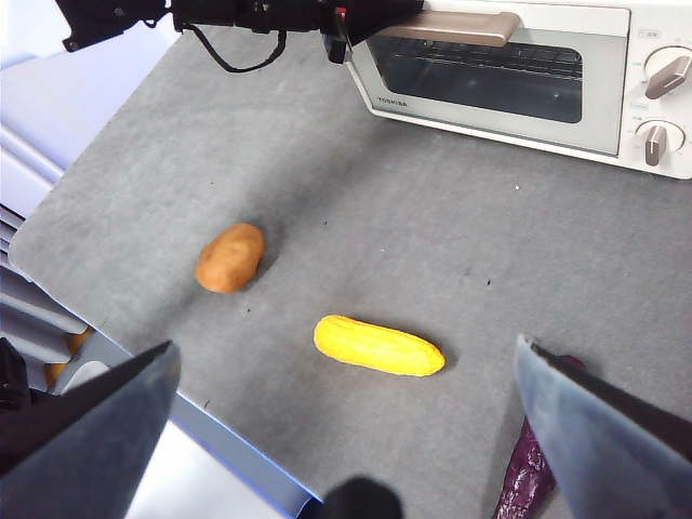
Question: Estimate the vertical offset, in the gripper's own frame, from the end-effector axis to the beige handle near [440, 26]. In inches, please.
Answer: 4.1 up

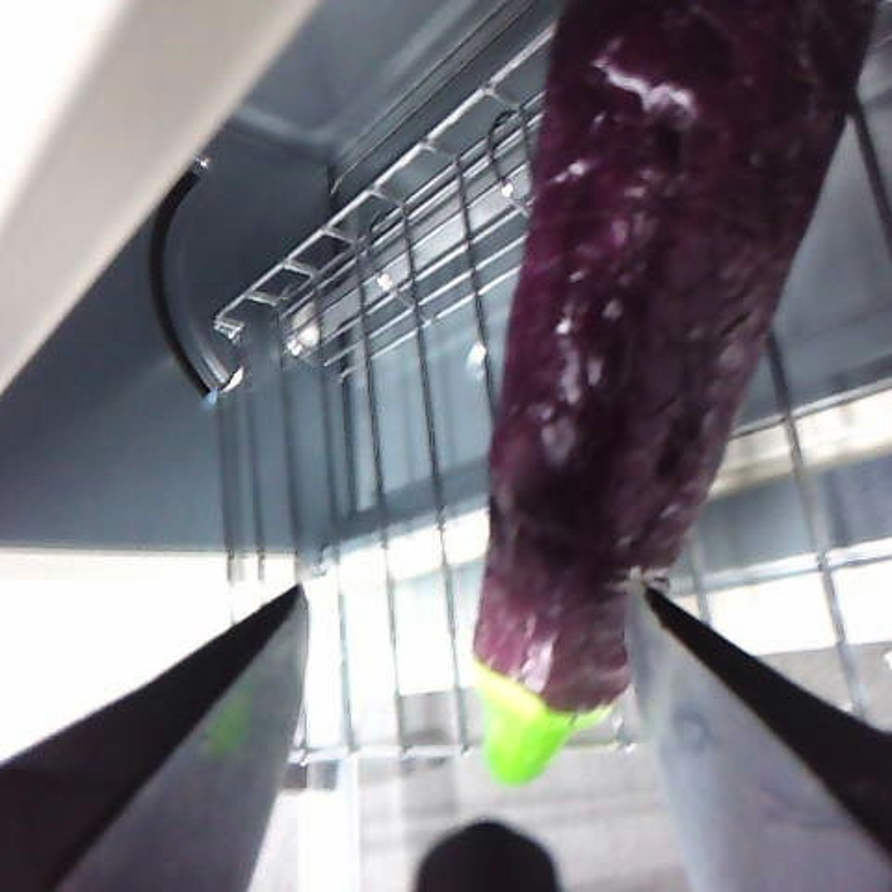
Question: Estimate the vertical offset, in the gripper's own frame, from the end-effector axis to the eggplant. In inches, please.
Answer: 2.9 up

